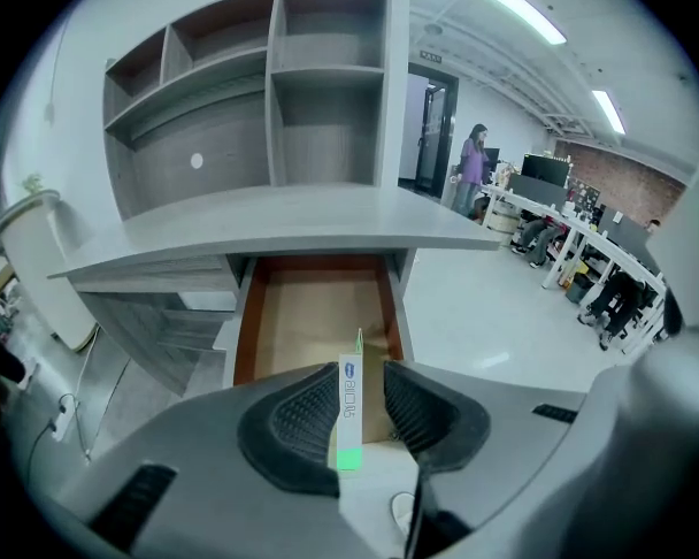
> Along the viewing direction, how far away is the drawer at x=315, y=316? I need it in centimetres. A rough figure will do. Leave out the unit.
23
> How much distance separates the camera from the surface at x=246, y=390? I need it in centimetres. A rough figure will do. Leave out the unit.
6
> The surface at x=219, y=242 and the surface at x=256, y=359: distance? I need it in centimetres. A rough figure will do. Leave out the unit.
15
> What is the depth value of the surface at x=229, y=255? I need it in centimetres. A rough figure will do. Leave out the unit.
17
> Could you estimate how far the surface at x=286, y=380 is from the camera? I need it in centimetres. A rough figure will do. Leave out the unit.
7
